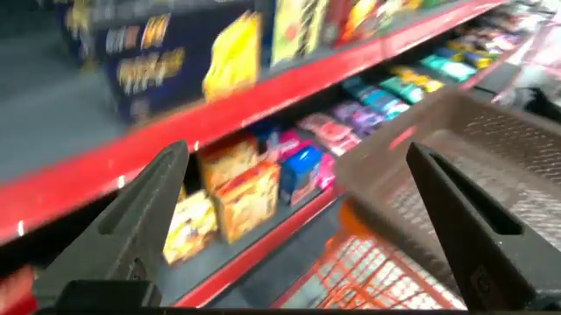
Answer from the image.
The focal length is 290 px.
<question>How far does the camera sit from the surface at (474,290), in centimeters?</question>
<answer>8 cm</answer>
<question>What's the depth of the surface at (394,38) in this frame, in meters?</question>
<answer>0.56 m</answer>
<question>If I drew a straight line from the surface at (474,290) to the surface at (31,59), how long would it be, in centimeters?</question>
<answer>48 cm</answer>
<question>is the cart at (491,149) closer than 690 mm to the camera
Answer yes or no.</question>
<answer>yes</answer>
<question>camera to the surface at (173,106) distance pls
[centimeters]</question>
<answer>31 cm</answer>
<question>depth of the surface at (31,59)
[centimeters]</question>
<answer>36 cm</answer>
